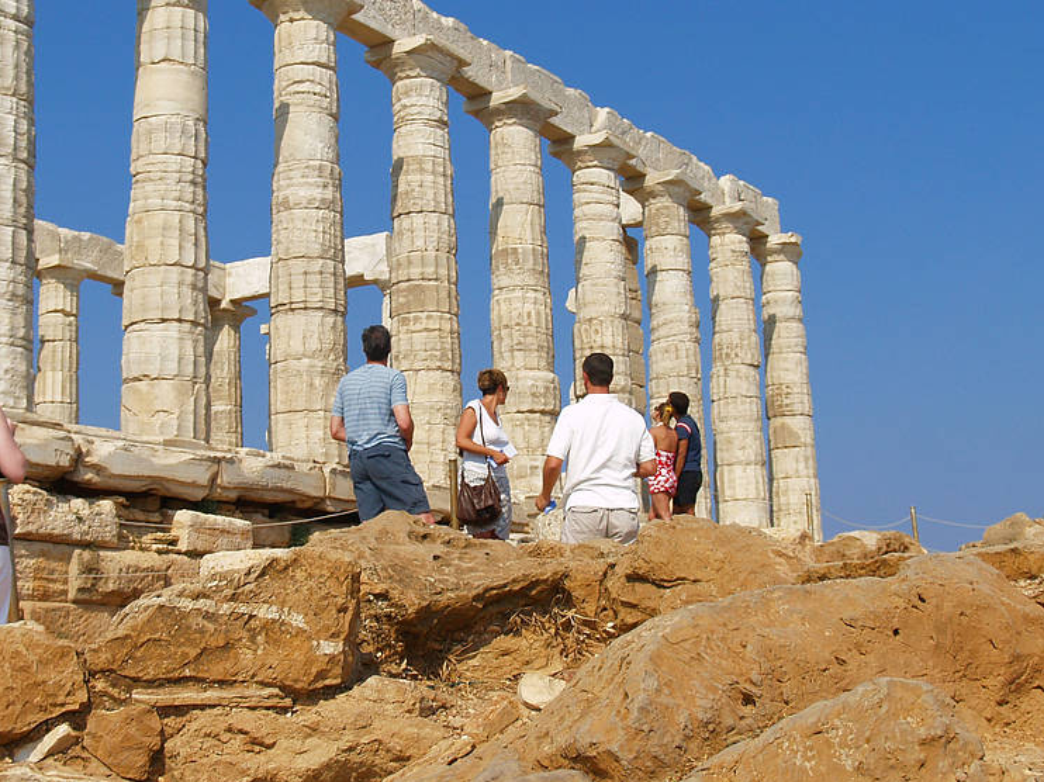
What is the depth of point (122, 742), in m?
5.141
